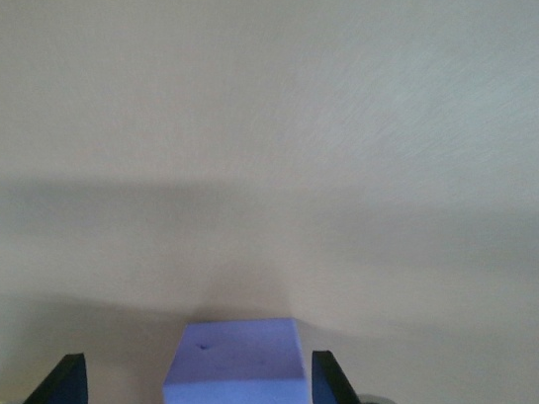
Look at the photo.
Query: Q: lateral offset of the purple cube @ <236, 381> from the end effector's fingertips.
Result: 1.5 cm to the right.
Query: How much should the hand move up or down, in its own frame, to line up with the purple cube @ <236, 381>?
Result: 0.3 cm down.
